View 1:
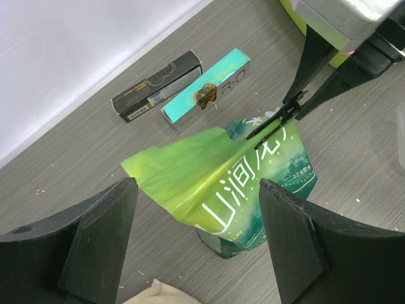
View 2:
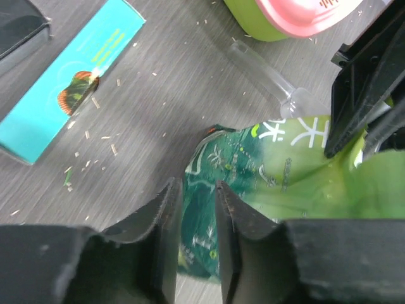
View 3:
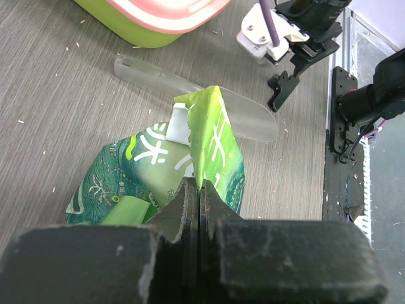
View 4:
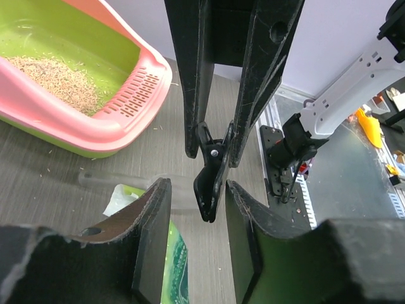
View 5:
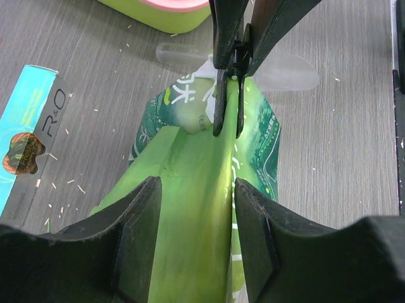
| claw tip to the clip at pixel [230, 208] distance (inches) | 1.0 |
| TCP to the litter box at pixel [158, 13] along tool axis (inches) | 10.7 |
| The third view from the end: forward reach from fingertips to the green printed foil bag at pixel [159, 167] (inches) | 0.6 |
